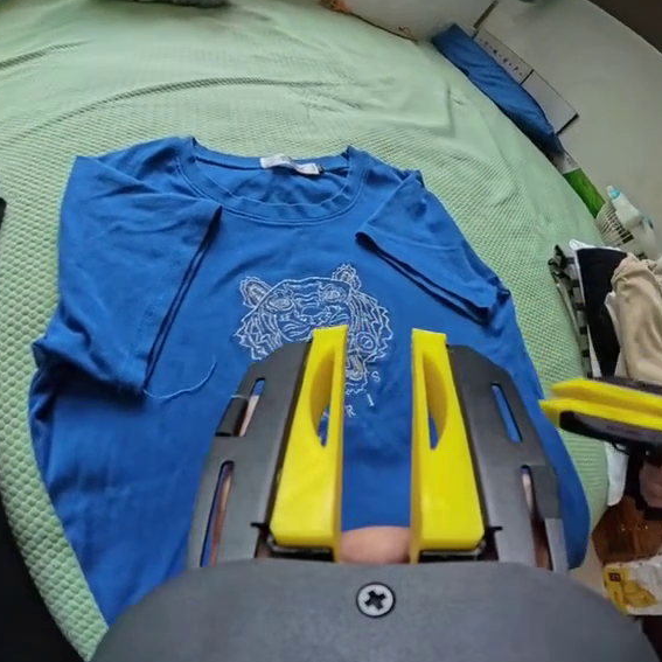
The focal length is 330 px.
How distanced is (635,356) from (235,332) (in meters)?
0.543

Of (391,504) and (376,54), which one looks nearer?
(391,504)

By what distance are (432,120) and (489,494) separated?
81.2cm

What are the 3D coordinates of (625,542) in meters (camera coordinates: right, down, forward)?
(1.237, 0.917, 0.842)

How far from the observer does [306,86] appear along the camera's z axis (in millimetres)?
545

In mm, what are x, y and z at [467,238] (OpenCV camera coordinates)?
(206, -145, 466)

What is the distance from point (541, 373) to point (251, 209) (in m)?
0.429

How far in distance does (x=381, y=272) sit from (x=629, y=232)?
922 millimetres

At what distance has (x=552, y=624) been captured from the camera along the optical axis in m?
0.033

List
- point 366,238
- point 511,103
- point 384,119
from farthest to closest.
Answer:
point 511,103 > point 384,119 > point 366,238

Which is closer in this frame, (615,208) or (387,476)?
(387,476)

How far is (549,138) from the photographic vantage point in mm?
973

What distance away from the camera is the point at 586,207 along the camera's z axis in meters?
0.909

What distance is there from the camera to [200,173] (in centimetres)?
33.1

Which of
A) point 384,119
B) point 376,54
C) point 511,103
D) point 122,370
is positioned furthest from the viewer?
point 511,103

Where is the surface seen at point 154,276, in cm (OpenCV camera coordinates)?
(-15.8, -4.9, 27.3)

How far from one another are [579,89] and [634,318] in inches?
52.08

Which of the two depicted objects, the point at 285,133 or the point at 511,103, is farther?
the point at 511,103

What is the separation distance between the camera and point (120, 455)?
0.685 ft

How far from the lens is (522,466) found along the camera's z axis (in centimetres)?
6.8

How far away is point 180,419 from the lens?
0.783ft

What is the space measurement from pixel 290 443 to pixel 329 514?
22 millimetres

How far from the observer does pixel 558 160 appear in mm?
1074
